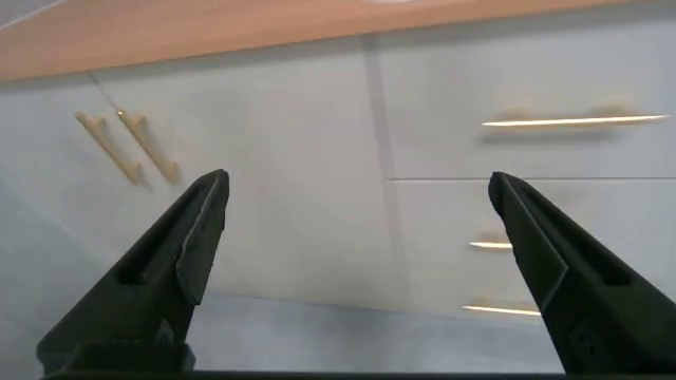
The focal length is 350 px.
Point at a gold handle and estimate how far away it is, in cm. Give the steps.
Location: (167, 167)
Endpoints: (131, 117), (177, 177)
Apparent span = √((177 − 131)² + (177 − 117)²) = 76 px
True span ≈ 11.7 cm
Distance from the camera = focal length × true span / apparent span = 350 × 11.7 / 76 = 53.9 cm
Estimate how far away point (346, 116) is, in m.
0.440
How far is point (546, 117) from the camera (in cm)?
39.5
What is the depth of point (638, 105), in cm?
36.8
